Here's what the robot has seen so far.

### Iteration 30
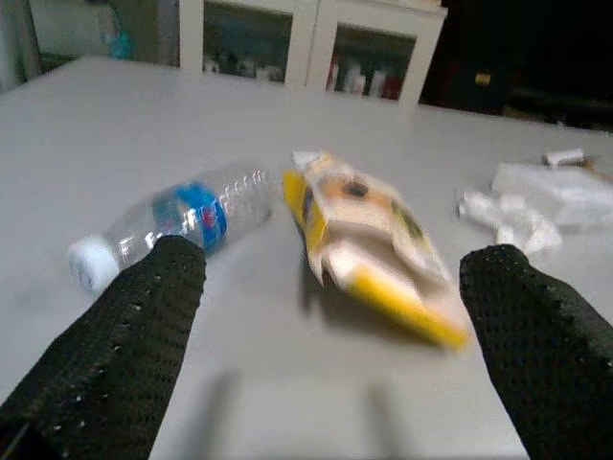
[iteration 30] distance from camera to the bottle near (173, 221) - 9.7 in

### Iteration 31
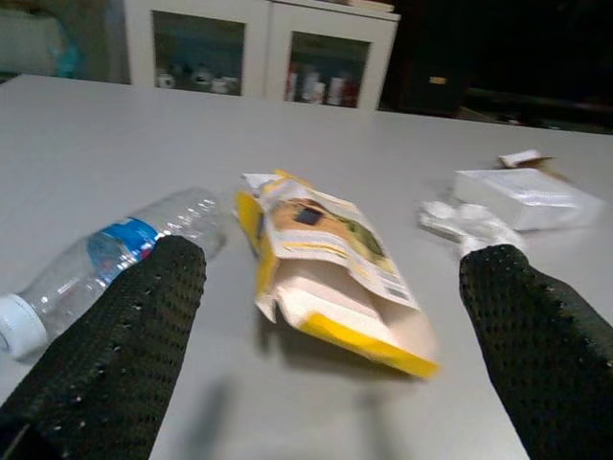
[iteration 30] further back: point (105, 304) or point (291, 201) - point (291, 201)
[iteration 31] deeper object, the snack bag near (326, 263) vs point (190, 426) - the snack bag near (326, 263)

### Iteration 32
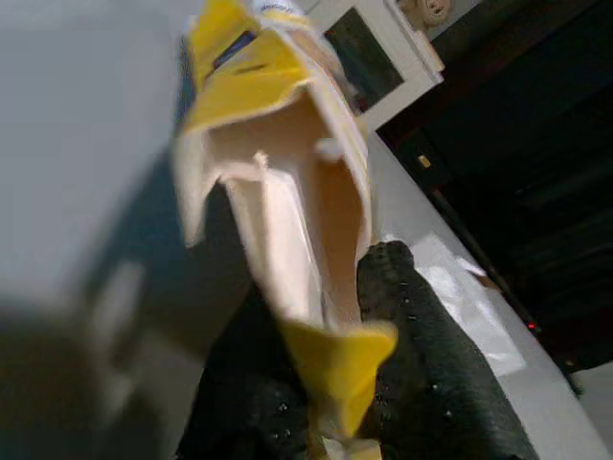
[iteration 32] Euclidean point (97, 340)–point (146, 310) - 0.5 in
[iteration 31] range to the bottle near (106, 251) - 8.8 in
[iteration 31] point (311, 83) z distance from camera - 45.0 in
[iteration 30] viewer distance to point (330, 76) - 43.8 in
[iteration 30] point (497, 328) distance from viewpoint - 3.4 in
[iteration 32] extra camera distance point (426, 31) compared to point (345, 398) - 44.7 in
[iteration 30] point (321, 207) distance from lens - 9.5 in
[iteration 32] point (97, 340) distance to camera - 3.2 in
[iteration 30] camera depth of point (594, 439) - 2.4 in
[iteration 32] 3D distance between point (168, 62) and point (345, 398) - 6.1 in
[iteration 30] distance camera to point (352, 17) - 39.8 in
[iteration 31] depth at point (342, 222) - 10.8 in
